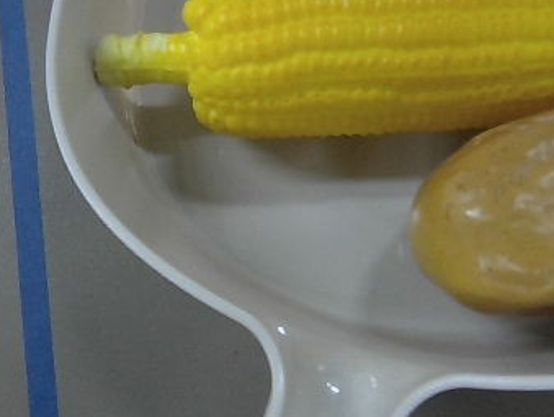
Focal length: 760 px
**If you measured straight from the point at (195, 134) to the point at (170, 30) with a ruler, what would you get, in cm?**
Roughly 3.7 cm in a straight line.

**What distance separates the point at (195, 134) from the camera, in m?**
Maybe 0.254 m.

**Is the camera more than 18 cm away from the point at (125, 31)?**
Yes.

